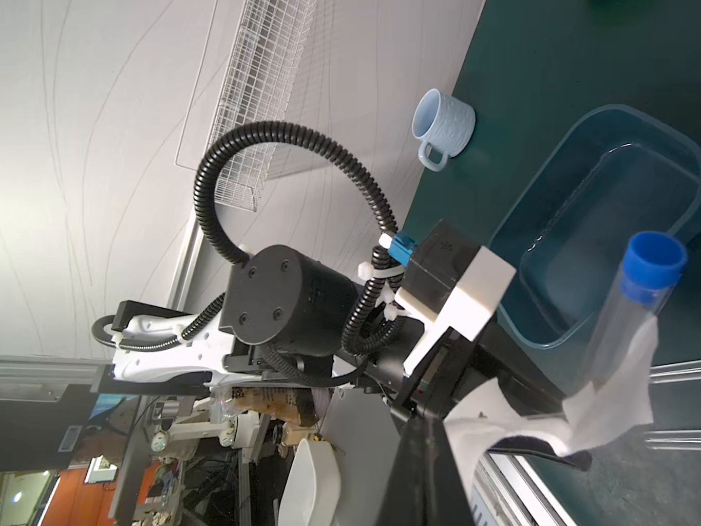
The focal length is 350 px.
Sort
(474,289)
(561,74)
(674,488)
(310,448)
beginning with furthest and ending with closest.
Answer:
(310,448) > (561,74) > (674,488) > (474,289)

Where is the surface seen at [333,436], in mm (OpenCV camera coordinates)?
(-31, 387, 869)

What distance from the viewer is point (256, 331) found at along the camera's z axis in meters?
0.207

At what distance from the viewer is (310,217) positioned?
771 millimetres

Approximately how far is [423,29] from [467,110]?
0.664 feet

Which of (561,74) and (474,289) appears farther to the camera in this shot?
(561,74)

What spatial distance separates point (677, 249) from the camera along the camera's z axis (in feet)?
0.307

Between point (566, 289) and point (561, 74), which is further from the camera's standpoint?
point (561, 74)

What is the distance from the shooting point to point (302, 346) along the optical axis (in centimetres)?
21.4

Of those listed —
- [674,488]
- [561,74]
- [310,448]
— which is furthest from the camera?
[310,448]

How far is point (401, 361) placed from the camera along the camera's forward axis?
0.223 metres

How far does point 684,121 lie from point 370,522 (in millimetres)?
755

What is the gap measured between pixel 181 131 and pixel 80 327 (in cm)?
39.3

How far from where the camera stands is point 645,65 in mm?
343

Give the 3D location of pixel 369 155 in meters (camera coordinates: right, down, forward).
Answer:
(0.047, -0.219, 0.744)

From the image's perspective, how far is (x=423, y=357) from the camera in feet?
0.638

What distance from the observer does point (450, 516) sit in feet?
0.210

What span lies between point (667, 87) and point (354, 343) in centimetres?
42.9

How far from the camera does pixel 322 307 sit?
8.11 inches

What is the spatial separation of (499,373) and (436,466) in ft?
0.439

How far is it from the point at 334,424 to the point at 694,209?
0.825 m

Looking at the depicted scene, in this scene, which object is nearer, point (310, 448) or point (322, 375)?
point (322, 375)

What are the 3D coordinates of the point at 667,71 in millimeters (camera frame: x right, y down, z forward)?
(356, -203, 319)
